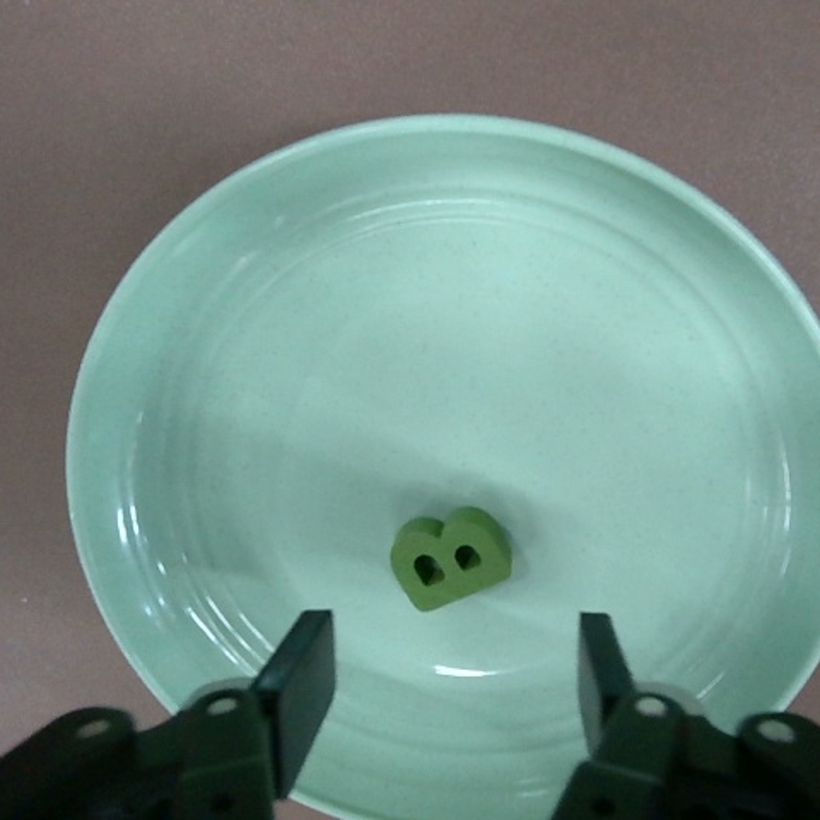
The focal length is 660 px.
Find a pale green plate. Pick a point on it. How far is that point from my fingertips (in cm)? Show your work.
Where the fingertips would meet: at (454, 667), depth ≈ 16.4 cm
Pale green plate: at (419, 315), depth ≈ 16.9 cm
Ahead = object depth - fingertip depth = 16.9 - 16.4 = 0.5 cm
Right of the fingertips ≈ -0.9 cm
Down from the fingertips ≈ -8.8 cm
Total distance = sqrt(ahead^2 + right^2 + down^2) = sqrt(0.5^2 + (-0.9)^2 + (-8.8)^2) = 8.9 cm
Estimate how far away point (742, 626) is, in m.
0.184
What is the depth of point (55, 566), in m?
0.205
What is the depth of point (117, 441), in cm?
16.8
